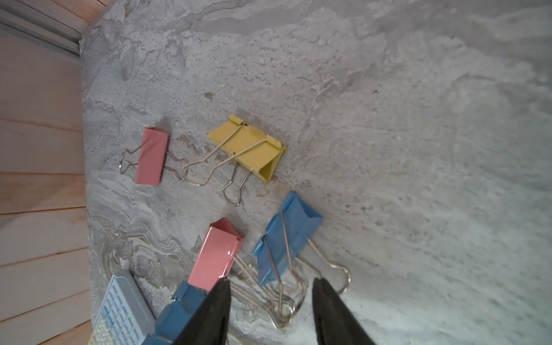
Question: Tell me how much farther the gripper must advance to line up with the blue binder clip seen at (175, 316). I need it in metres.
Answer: Approx. 0.021m

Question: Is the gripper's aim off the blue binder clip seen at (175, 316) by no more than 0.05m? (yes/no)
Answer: No

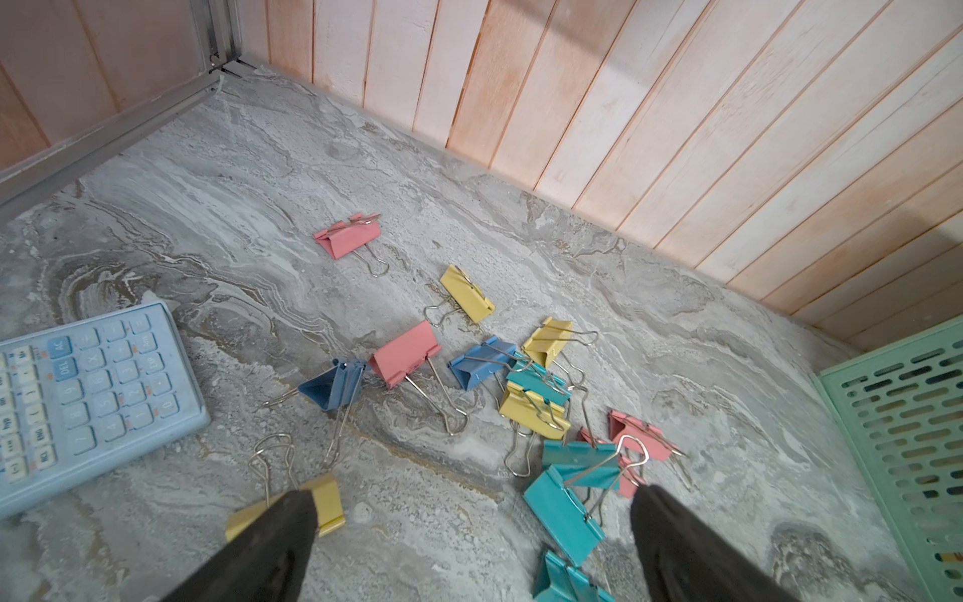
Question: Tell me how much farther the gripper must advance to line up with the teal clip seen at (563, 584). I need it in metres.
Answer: Approx. 0.045m

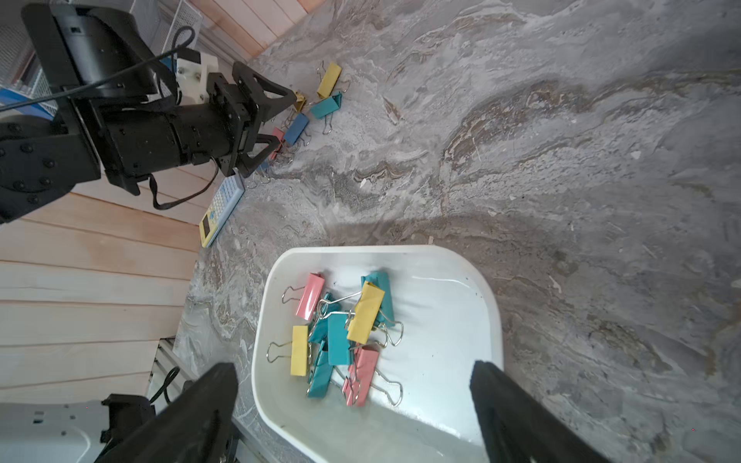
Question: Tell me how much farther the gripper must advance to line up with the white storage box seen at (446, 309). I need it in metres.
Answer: Approx. 0.118m

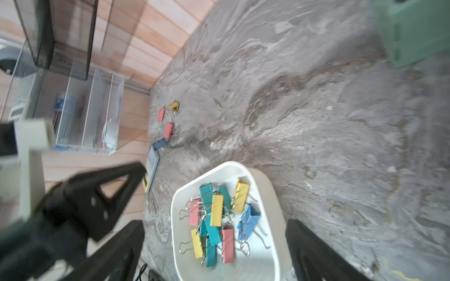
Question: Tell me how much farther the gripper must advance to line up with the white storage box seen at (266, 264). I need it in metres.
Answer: Approx. 0.076m

